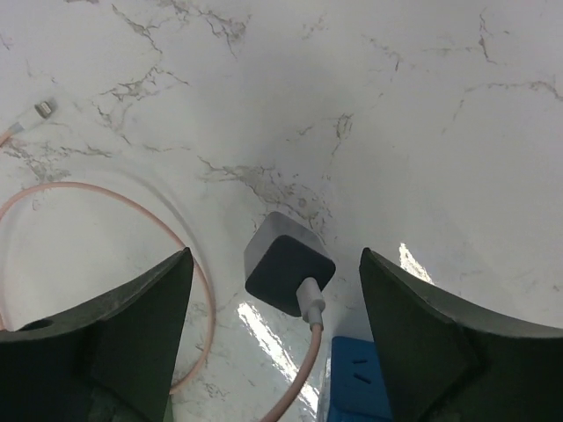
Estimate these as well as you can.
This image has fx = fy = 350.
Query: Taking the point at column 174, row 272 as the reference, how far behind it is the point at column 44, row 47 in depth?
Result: Along the optical axis, the point at column 44, row 47 is offset behind the point at column 174, row 272 by 6.7 centimeters.
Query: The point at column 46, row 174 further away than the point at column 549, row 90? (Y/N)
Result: Y
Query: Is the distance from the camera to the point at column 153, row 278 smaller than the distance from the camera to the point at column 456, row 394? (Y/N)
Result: N
